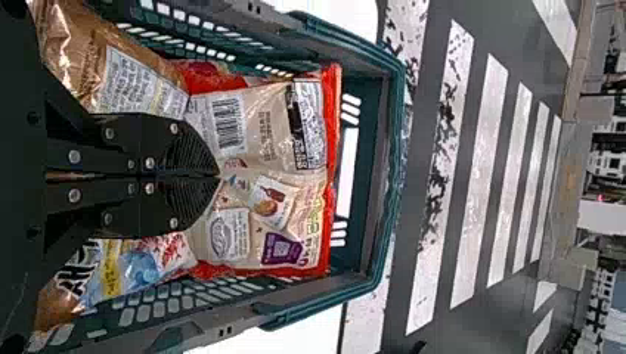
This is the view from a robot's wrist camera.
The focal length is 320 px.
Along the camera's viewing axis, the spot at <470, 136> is 264.2 cm out.
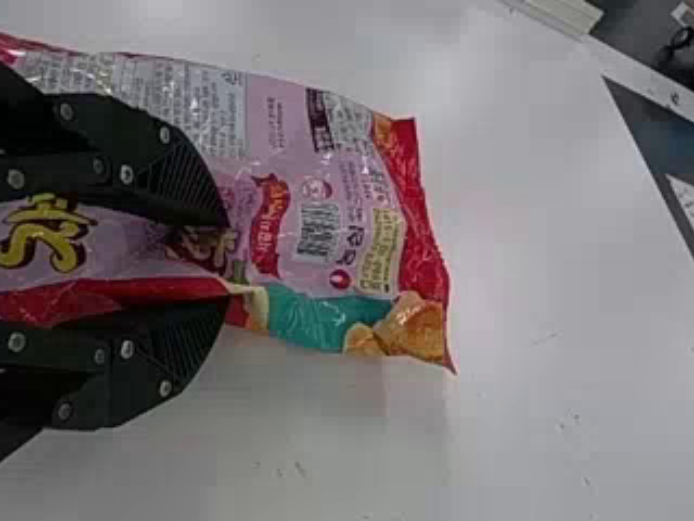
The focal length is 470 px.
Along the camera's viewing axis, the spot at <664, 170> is 246.3 cm out.
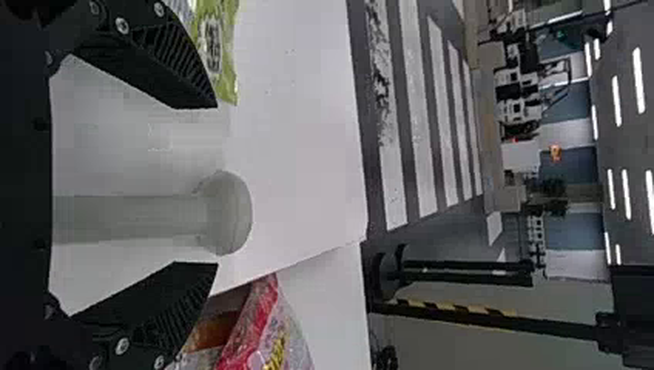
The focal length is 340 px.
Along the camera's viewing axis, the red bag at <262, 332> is 32.4 cm out.
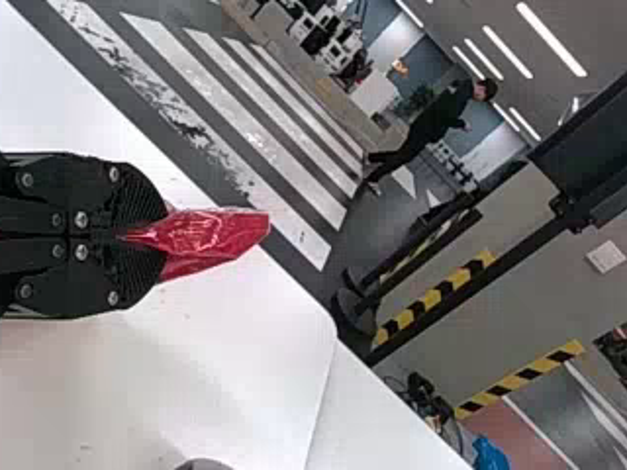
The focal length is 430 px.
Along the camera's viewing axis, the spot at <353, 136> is 649.7 cm out.
